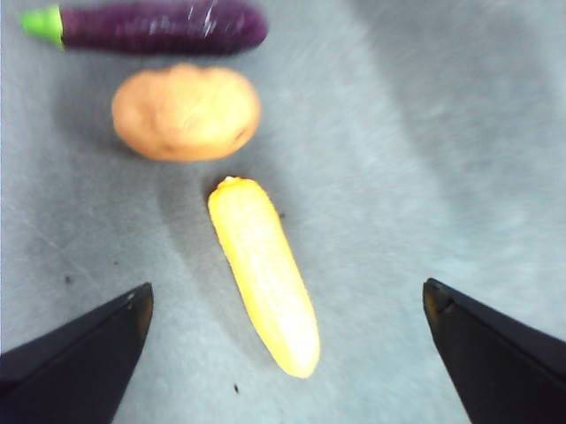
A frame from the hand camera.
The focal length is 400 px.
Operator: what depth is pixel <3, 173> at
Answer in centimetres. Number only.
Robot: 25.4
Operator: Need depth of pixel <117, 219> from the camera. Answer in centimetres. Number only.
Robot: 26.7
Operator: Need depth of pixel <306, 372> from the camera. Answer in centimetres. Number only.
Robot: 25.2
Operator: Pixel <358, 126> vs pixel <205, 39>: how much deeper into the scene is the first? Answer in centimetres. Number only.
Robot: 5.4
Operator: So how far away from us is pixel <149, 161> in this picture? Answer in centimetres. Number only.
Robot: 28.6
